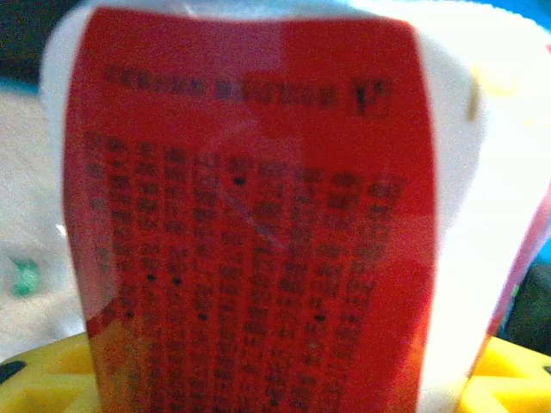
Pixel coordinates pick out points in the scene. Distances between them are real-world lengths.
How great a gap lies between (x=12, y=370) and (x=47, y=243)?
40.5 centimetres

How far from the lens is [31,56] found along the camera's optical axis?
1.494 feet

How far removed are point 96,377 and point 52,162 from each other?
485mm

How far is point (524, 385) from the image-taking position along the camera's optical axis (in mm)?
57

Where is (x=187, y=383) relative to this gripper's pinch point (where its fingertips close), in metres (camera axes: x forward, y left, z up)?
(-0.039, 0.016, 0.005)

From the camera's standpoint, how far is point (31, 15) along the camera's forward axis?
411 millimetres

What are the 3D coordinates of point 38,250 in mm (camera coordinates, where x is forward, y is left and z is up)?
(387, 276, -52)

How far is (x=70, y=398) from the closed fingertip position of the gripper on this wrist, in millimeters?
51

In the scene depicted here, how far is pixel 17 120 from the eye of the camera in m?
0.44

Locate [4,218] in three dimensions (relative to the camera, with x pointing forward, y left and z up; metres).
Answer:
(0.378, 0.308, -0.015)

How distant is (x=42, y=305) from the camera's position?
1.195ft

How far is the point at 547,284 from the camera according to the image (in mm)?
235

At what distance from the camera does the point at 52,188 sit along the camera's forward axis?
1.425 ft

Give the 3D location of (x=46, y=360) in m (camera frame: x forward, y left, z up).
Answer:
(0.064, 0.044, -0.030)

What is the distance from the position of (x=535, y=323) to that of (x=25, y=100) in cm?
63.0

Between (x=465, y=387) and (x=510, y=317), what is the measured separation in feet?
0.83

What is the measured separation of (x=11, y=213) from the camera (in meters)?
0.39

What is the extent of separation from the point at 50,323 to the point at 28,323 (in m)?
0.02

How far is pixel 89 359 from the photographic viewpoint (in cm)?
6.5
